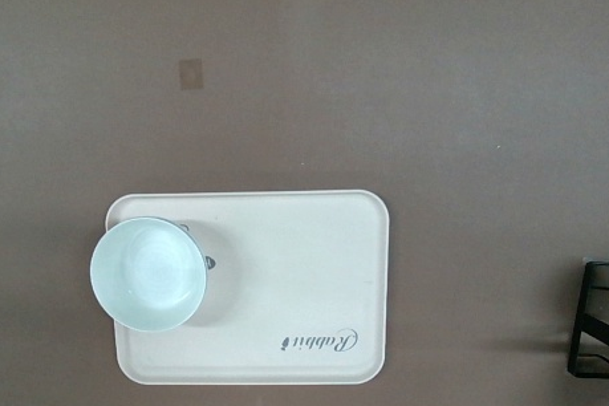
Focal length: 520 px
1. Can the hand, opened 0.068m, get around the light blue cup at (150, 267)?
no
